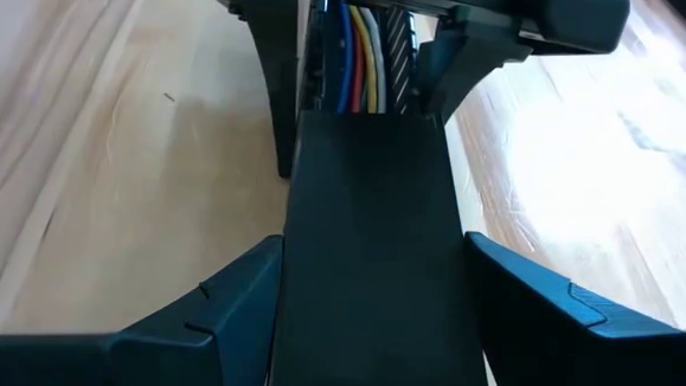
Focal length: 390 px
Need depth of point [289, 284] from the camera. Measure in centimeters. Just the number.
8.9
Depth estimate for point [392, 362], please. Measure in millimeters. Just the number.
80
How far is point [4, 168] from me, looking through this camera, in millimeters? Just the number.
135
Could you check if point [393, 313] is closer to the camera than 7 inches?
Yes.
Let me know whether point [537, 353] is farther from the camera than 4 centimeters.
Yes.
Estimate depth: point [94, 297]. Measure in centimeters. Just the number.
12.1
